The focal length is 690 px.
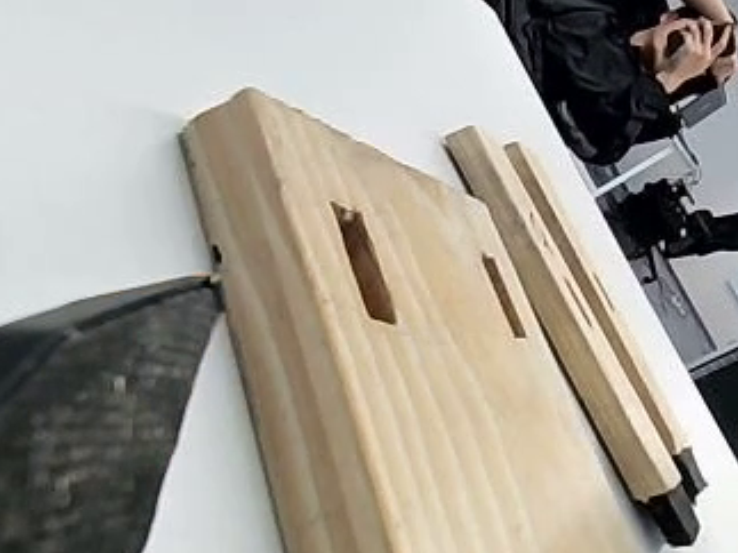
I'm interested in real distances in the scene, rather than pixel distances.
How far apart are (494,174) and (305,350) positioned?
23.2 cm

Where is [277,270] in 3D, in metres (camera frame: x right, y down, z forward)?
(-0.021, -0.002, 0.168)

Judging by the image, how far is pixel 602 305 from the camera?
0.400 metres

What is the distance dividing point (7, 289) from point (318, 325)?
5.9 cm

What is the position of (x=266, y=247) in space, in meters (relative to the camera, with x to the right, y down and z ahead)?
(-0.024, -0.007, 0.171)

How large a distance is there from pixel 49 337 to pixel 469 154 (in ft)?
1.064

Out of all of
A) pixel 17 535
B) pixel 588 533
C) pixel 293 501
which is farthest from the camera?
pixel 588 533

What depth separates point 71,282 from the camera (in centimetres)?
15.1

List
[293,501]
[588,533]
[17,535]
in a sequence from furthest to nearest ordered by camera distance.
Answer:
1. [588,533]
2. [293,501]
3. [17,535]

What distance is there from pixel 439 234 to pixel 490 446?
75mm

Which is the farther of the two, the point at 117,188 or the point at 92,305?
the point at 117,188

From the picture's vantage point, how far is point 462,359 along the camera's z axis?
0.203 meters

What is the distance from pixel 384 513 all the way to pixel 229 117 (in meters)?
0.105

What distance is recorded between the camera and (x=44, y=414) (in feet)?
0.220

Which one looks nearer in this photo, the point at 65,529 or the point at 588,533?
the point at 65,529

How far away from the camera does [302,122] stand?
195 millimetres

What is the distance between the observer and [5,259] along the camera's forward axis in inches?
5.65

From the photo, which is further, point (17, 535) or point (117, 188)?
point (117, 188)

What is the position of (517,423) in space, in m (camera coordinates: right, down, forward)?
(0.046, 0.046, 0.212)

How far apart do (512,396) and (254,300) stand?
9.5cm

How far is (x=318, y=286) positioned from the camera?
164mm

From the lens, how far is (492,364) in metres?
0.219

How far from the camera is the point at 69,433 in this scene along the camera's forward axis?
0.071 metres
